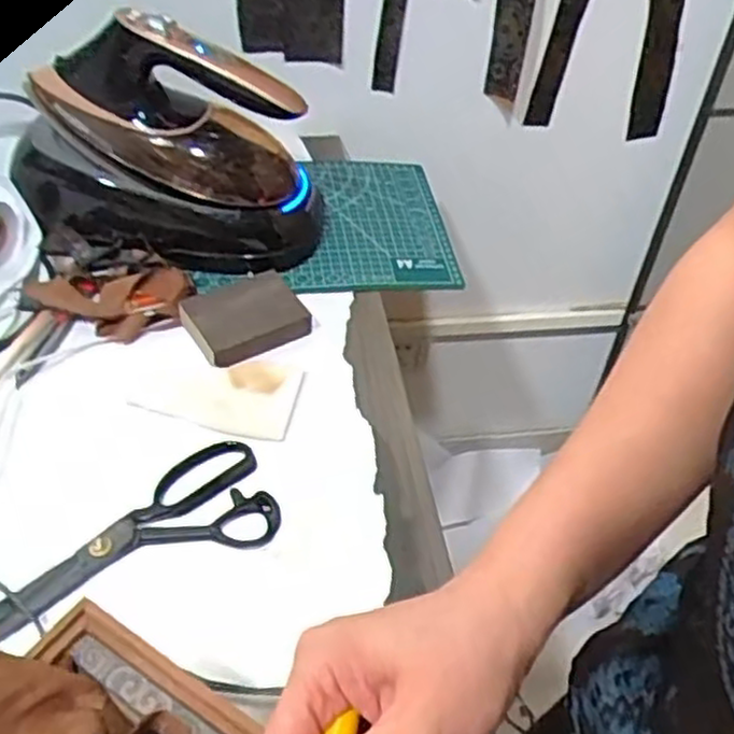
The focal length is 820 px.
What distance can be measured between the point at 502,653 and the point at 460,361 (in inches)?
49.43

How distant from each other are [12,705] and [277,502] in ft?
0.988

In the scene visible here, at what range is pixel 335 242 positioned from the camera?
94.8cm

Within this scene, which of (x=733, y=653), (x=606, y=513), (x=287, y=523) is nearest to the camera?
(x=733, y=653)

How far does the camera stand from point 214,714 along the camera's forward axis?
0.398m

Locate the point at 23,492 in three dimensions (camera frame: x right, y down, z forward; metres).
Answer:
(-0.306, 0.111, 0.732)

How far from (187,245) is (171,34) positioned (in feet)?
0.700

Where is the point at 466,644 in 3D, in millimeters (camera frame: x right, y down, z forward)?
(37, 104, 306)

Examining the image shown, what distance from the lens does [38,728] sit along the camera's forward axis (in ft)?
1.252

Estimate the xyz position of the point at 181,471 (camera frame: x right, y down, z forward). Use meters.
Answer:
(-0.151, 0.086, 0.671)

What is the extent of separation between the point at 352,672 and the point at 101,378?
50.6cm

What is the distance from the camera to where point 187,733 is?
393 mm

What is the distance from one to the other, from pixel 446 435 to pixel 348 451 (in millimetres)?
1058

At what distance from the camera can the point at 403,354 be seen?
149.4cm

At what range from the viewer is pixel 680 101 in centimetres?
113.1

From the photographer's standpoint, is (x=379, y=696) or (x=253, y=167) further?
(x=253, y=167)

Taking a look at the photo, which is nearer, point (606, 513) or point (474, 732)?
point (474, 732)

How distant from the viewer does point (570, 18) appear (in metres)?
1.090

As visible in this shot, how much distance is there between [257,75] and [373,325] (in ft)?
0.908

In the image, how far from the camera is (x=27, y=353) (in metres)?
0.782

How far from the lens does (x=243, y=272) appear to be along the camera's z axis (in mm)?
906

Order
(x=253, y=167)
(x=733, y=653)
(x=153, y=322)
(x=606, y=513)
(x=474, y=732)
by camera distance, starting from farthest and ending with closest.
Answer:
(x=253, y=167) → (x=153, y=322) → (x=606, y=513) → (x=474, y=732) → (x=733, y=653)

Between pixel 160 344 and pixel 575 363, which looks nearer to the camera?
pixel 160 344
